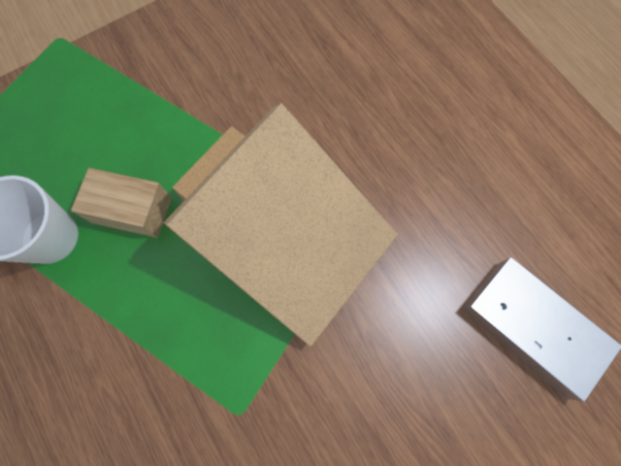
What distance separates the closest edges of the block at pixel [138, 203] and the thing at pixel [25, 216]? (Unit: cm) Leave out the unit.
0.9
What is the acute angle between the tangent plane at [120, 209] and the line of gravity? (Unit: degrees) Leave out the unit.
90
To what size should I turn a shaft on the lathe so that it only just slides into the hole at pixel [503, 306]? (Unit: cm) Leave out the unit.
0.9
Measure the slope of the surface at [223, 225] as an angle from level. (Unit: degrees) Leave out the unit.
33
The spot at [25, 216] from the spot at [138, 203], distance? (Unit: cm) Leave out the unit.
14.0
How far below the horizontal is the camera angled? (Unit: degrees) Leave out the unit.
74
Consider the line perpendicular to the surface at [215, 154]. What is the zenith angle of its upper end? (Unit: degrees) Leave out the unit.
0
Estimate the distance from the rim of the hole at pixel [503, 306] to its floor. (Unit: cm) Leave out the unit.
1.0
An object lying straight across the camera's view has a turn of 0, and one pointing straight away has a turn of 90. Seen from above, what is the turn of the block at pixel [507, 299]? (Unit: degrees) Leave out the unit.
43
